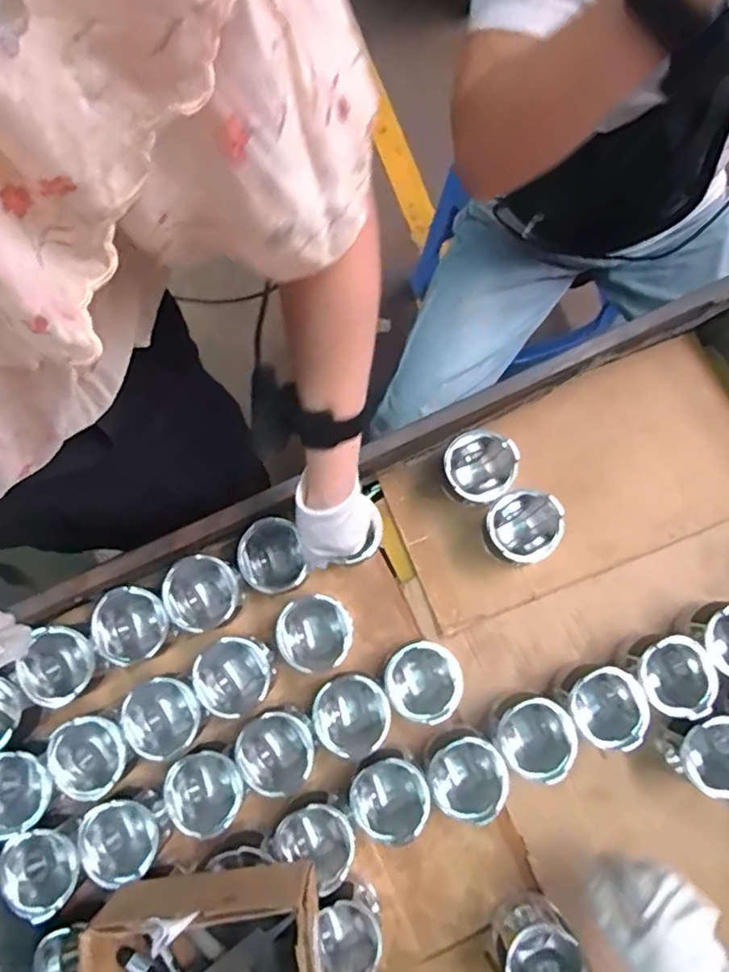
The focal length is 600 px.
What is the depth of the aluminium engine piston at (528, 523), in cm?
70.6
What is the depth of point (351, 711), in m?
0.646
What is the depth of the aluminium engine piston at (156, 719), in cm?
68.4
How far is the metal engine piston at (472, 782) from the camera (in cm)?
66.5
